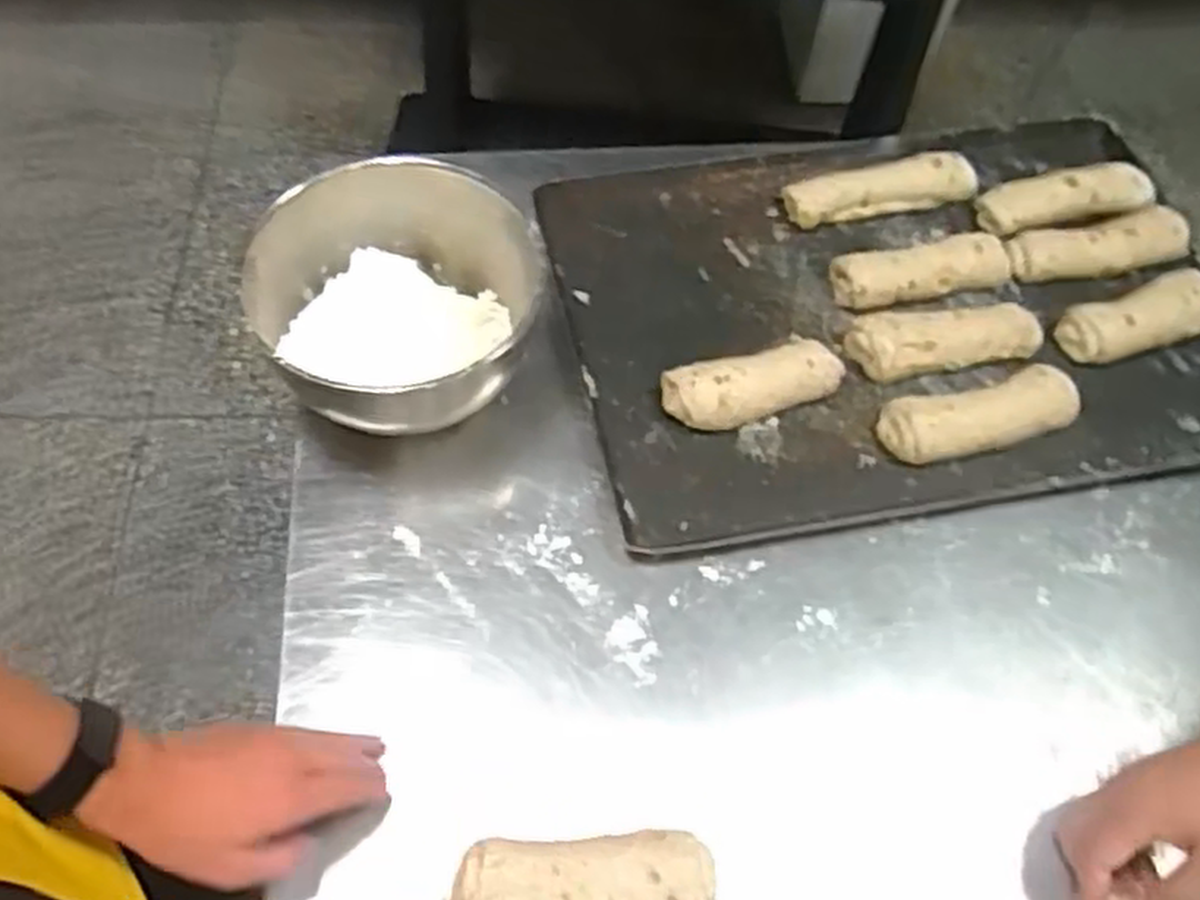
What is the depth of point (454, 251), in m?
0.714
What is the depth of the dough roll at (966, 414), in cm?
77.4
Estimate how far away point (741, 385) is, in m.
0.764
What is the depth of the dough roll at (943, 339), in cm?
81.2
